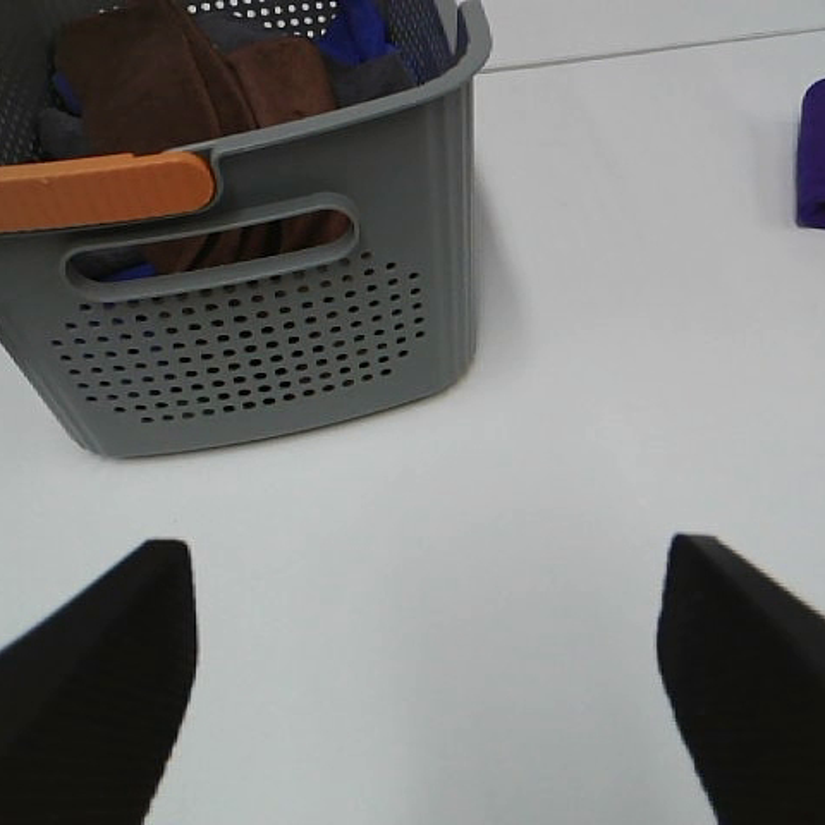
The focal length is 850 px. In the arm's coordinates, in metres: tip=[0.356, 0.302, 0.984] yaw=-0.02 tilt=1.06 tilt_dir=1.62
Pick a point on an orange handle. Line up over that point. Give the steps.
Orange handle: pixel (43, 191)
Spot straight below the gripper: below the picture
Gap right in the picture ≈ -0.152 m
Gap up in the picture ≈ 0.208 m
Picture right, in the arm's axes = (cos(yaw), sin(yaw)) = (cos(-0.02), sin(-0.02)) = (1.000, -0.020)
Picture up, in the arm's axes = (-sin(yaw), cos(yaw)) = (0.020, 1.000)
Move = gap right · picture right + gap up · picture up = -0.152 · (1.000, -0.020) + 0.208 · (0.020, 1.000) = (-0.148, 0.211) m
New position = tip + move = (0.356, 0.302) + (-0.148, 0.211) = (0.208, 0.513) m
Length of the move = √((-0.148)² + 0.211²) = 0.258 m
Already lined up (within 0.02 m)? 0.258 ≥ 0.02, so no
